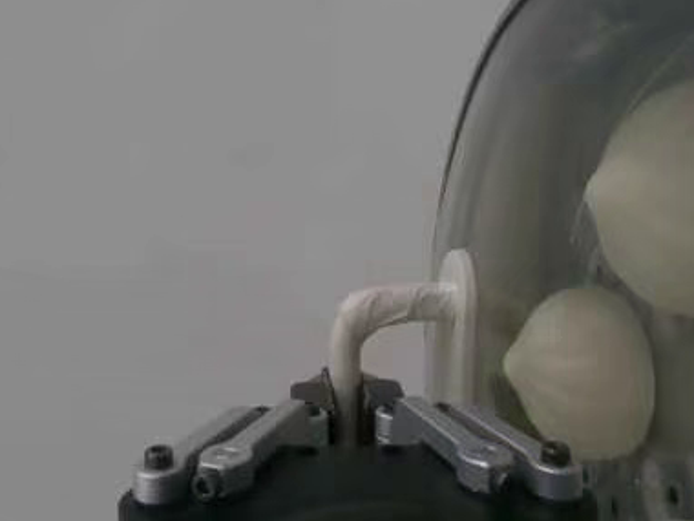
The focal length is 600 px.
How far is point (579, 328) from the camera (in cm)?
24.5
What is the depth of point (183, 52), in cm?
53.3
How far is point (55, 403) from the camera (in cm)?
52.1
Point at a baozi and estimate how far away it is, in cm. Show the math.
Pixel: (579, 370)
Edges: (546, 300), (627, 452)
Apparent size = √((627 − 546)² + (452 − 300)²) = 172 px
Real size ≈ 6.7 cm
Depth = focal length × real size ÷ apparent size = 600 × 6.7 ÷ 172 = 23.4 cm
